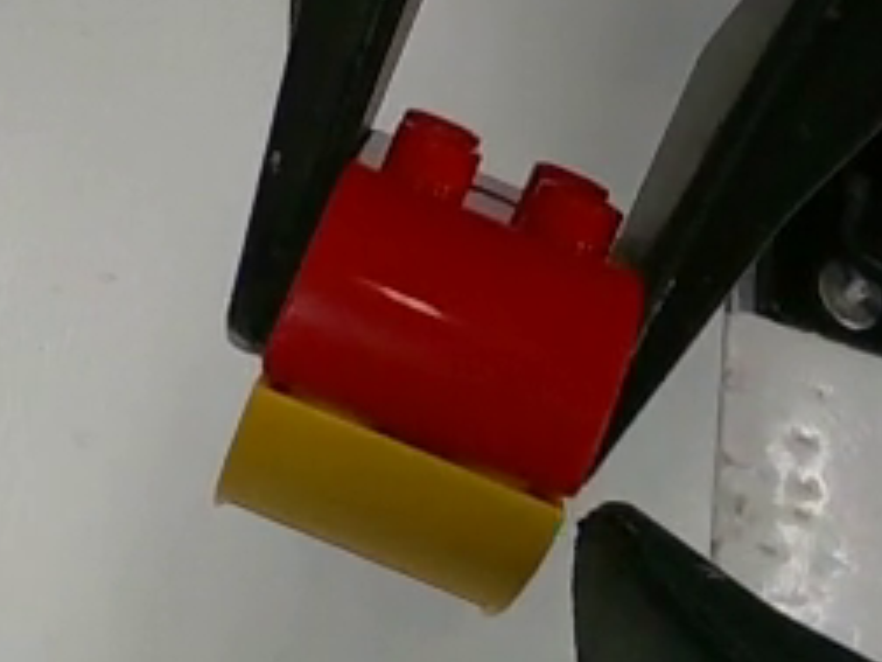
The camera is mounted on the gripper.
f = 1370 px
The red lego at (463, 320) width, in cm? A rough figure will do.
3 centimetres.
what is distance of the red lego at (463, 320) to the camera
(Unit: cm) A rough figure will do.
13 centimetres.
